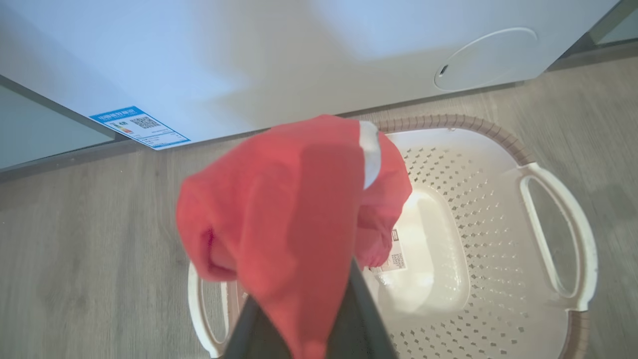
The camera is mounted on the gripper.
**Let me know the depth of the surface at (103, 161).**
Approximately 47.3 cm.

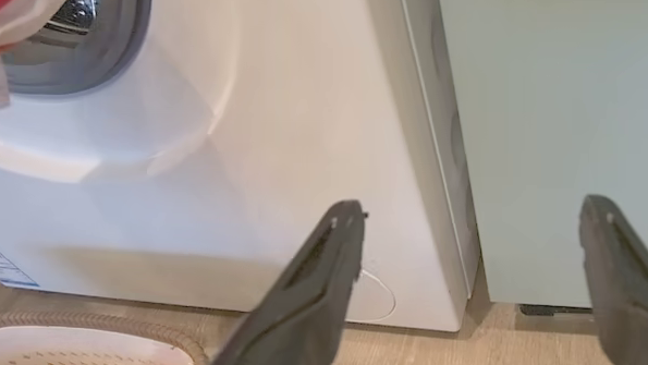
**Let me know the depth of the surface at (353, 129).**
Approximately 35.8 cm.

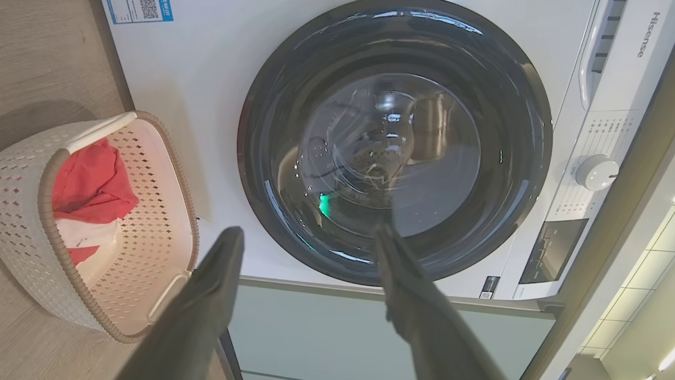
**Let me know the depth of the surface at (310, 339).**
Approximately 86.7 cm.

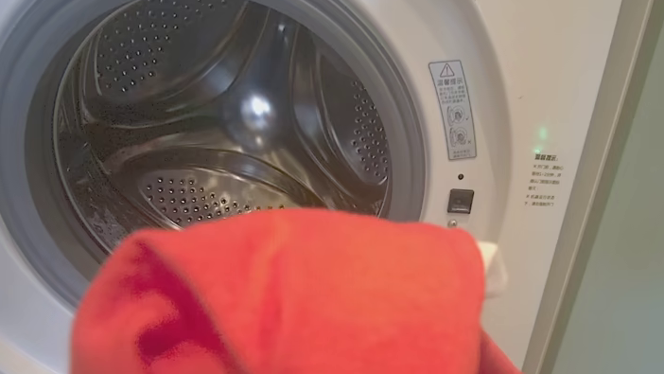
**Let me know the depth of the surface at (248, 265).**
Approximately 7.5 cm.

